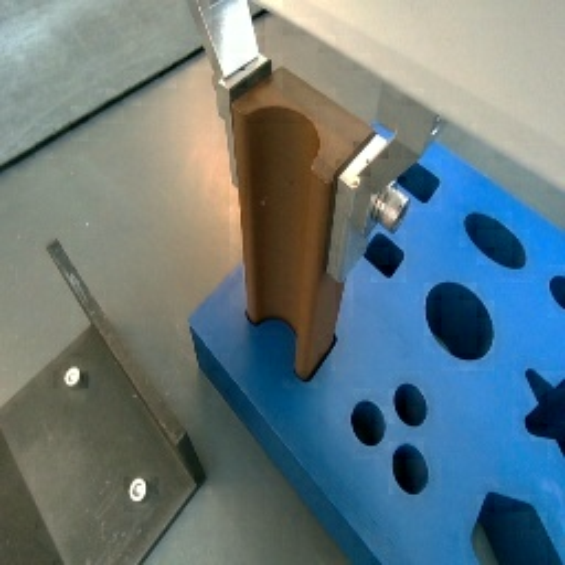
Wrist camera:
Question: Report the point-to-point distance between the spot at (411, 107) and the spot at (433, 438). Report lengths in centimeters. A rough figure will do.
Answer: 14 cm.

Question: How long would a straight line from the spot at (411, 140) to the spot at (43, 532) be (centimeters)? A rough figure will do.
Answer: 23 cm.

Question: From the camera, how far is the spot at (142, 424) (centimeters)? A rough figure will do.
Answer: 21 cm.

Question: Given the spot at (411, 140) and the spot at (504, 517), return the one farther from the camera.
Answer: The spot at (504, 517).

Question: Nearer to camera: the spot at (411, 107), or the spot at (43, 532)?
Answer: The spot at (411, 107).

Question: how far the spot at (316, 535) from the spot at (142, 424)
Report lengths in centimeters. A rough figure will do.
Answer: 12 cm.

